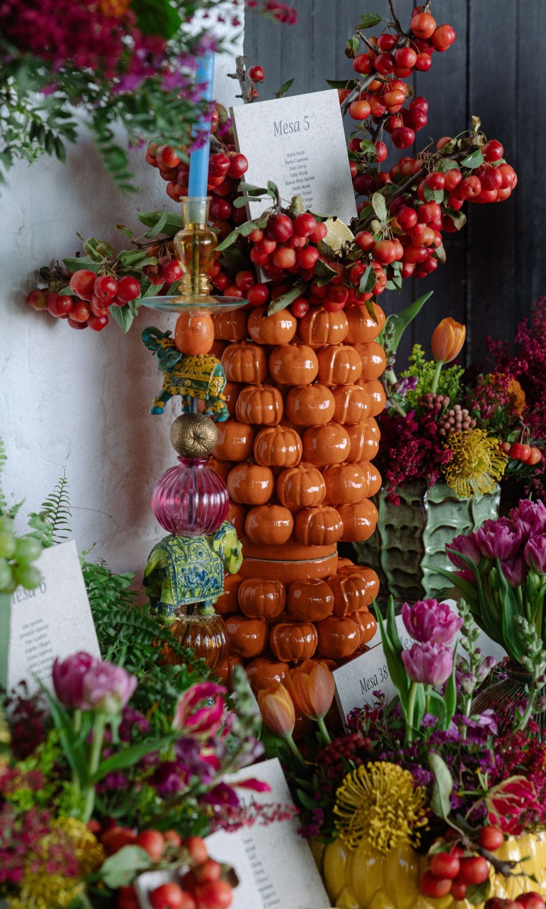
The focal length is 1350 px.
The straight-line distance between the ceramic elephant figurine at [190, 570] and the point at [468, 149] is 1.8 feet.
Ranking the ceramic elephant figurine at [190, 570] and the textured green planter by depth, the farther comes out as the textured green planter.
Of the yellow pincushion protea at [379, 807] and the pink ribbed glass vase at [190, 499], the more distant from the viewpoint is the pink ribbed glass vase.
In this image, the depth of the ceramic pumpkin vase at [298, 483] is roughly 5.1 feet.
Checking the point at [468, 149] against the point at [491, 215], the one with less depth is the point at [468, 149].
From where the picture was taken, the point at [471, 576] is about 5.0 feet away.
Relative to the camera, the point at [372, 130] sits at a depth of 5.4 feet.
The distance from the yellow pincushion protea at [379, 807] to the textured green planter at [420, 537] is 2.2 feet.
